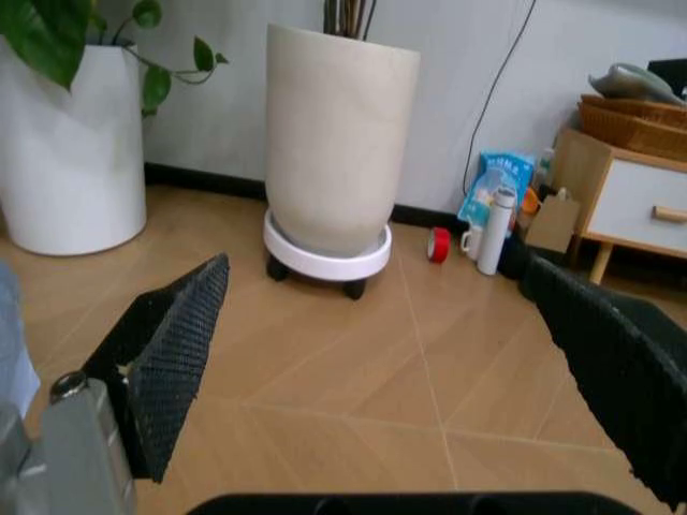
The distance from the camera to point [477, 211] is 128 centimeters.
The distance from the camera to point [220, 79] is 129 centimeters.
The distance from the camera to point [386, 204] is 95 centimeters.
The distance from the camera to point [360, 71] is 77 centimeters.
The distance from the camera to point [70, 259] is 95 centimeters.
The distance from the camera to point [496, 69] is 128 centimeters.
